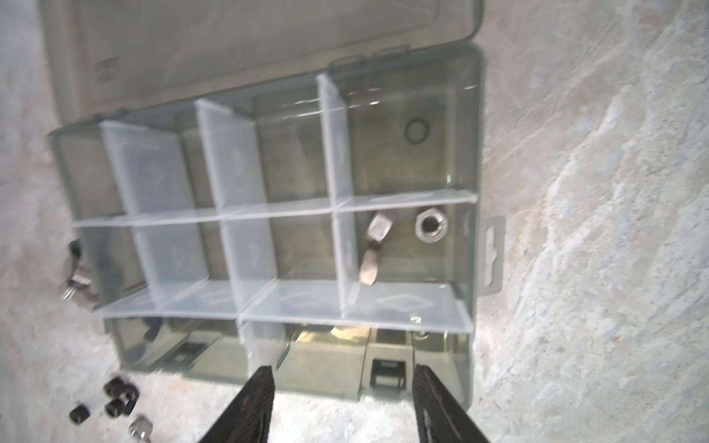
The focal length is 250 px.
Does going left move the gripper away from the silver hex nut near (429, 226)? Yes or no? yes
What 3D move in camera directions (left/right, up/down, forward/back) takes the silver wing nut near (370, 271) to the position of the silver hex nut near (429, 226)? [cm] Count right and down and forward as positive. (4.2, -3.0, 0.2)
